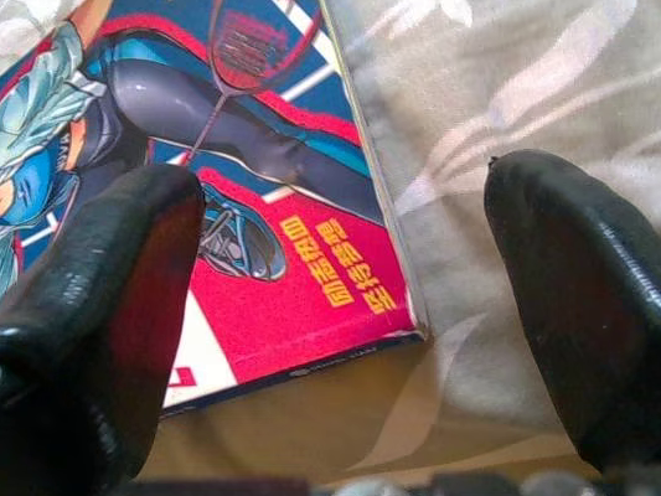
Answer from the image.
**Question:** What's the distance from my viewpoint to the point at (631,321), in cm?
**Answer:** 5.9 cm

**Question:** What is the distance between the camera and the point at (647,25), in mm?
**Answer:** 112 mm

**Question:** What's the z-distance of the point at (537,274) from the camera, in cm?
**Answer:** 8.1 cm

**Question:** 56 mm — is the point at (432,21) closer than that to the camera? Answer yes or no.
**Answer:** no

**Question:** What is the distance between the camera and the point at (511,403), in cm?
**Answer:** 10.7 cm

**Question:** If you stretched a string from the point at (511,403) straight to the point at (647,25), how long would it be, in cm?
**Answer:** 9.1 cm

